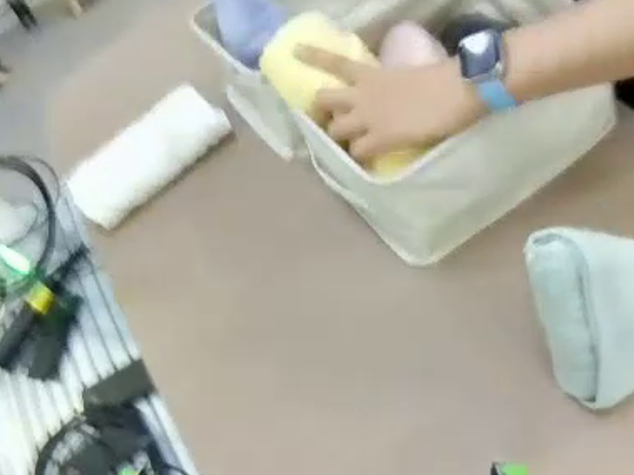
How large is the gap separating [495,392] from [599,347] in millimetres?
140

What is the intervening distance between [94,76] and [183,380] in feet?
2.235

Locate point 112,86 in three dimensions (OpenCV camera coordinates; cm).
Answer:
(-35.3, -26.8, 99.9)

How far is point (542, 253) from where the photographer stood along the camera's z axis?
13.12 inches

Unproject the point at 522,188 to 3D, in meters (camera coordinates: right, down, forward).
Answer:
(0.200, -0.051, 0.570)

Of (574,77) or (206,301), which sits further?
(206,301)

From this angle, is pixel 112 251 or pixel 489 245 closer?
pixel 489 245

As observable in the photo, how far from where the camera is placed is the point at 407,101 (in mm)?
485

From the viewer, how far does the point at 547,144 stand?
0.544m

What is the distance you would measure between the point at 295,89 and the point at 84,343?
544mm

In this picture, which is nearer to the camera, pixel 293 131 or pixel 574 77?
pixel 574 77

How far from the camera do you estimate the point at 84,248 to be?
98.7 centimetres

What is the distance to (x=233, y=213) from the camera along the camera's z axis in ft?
2.342

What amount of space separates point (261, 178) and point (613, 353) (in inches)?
18.43

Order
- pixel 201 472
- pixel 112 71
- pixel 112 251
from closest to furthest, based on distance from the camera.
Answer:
1. pixel 201 472
2. pixel 112 251
3. pixel 112 71

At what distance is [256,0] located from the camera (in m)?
0.718

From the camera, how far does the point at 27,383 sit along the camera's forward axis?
0.883m

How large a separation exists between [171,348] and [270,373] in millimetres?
127

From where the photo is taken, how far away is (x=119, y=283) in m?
0.720

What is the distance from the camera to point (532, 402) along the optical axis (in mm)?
476

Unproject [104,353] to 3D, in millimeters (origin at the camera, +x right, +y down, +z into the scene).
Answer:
(-318, 168, 858)

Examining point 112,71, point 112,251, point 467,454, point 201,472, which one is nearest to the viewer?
point 467,454

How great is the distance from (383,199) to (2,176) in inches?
104.24
